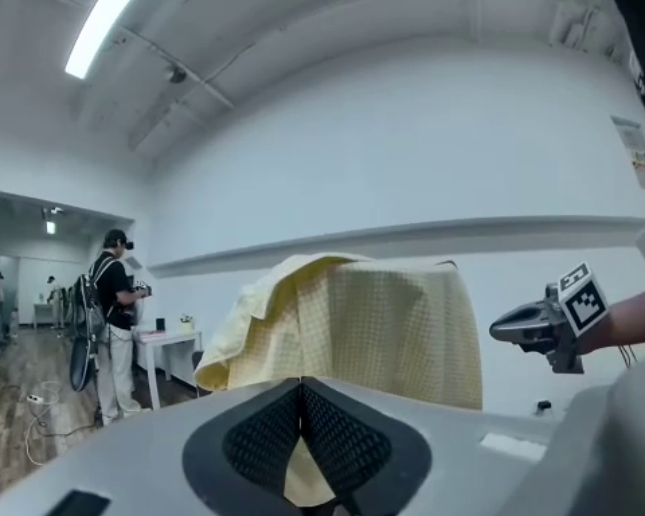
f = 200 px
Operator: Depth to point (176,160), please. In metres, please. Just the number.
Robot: 2.122
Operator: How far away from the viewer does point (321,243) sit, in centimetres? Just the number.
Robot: 135.3
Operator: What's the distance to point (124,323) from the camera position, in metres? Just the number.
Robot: 1.120
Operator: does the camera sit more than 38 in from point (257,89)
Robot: Yes.
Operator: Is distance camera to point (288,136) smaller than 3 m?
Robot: Yes.
